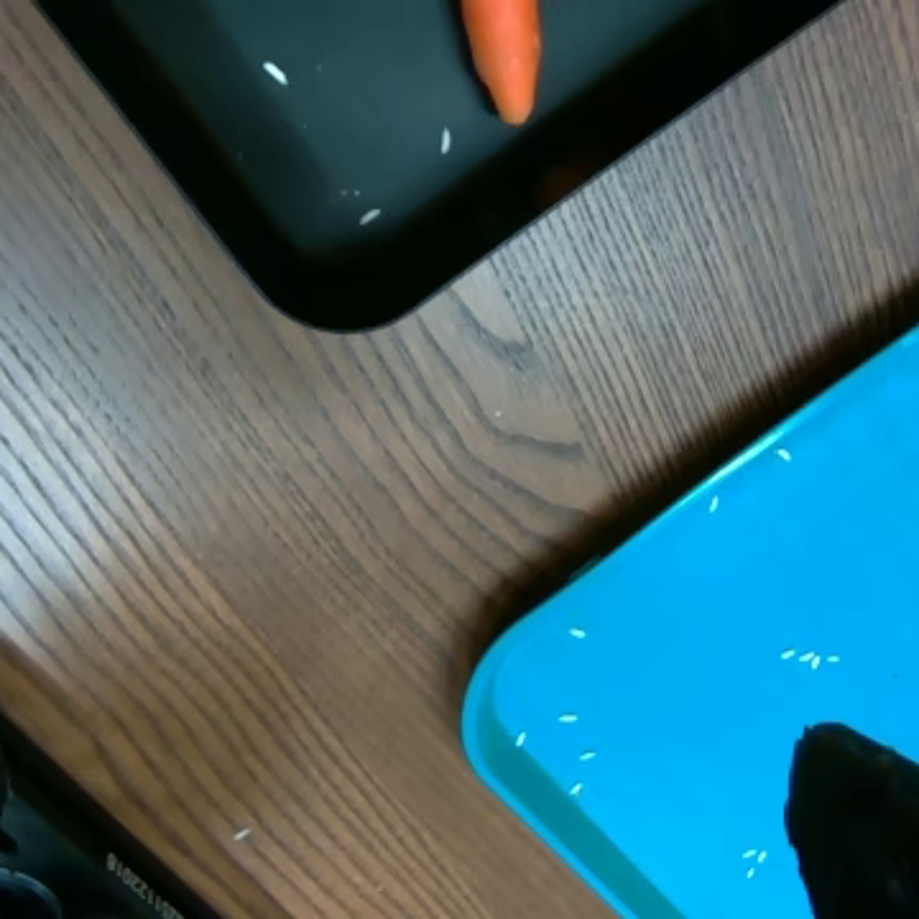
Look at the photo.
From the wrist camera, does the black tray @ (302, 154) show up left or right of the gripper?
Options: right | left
left
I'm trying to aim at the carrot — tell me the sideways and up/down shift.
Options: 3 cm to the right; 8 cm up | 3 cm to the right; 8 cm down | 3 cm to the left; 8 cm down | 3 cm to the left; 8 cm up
3 cm to the right; 8 cm up
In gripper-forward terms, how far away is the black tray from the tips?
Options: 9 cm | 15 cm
15 cm
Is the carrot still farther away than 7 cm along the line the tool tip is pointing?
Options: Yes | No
Yes
